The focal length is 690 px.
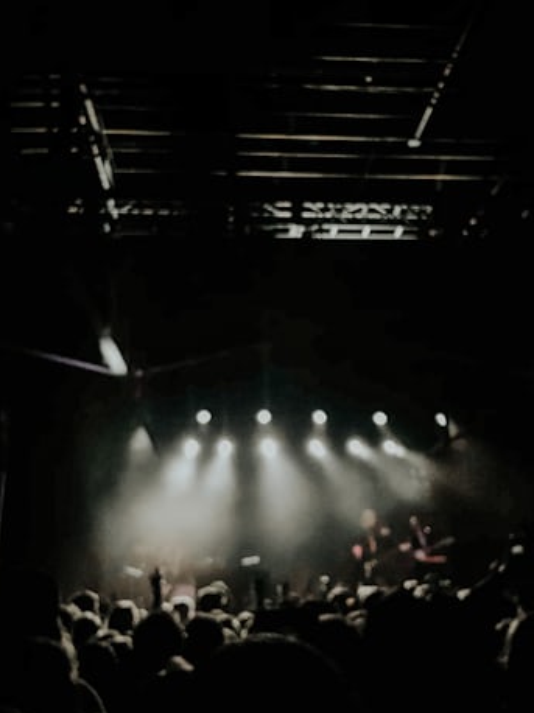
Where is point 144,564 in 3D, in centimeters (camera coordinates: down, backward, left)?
(422, -1472, 250)

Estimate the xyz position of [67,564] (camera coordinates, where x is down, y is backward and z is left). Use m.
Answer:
(3.29, -11.53, 3.17)

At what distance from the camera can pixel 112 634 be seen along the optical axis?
6.42 meters

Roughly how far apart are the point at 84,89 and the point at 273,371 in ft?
37.1

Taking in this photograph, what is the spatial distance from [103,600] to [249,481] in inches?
204

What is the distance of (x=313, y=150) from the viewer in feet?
20.7

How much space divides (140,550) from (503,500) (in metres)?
7.42

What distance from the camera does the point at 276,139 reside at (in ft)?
19.8

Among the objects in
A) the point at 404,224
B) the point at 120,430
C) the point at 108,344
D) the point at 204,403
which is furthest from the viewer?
the point at 204,403

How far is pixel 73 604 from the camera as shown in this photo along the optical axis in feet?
26.7

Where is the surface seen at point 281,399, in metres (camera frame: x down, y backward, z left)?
(1.01, -16.63, -0.34)

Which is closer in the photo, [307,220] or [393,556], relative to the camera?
[307,220]

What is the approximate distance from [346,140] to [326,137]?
261 mm

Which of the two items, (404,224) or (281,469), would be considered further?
(281,469)

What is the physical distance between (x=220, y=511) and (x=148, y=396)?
154 inches

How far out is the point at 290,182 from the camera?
696cm

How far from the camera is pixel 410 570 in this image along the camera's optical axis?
585 inches

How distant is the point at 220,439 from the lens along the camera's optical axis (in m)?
17.0

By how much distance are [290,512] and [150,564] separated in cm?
389

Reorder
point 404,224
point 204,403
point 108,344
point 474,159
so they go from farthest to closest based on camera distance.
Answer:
point 204,403, point 108,344, point 404,224, point 474,159

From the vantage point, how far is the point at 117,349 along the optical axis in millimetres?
9530

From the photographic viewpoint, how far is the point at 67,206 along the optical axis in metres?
6.49

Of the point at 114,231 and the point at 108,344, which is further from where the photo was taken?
the point at 108,344
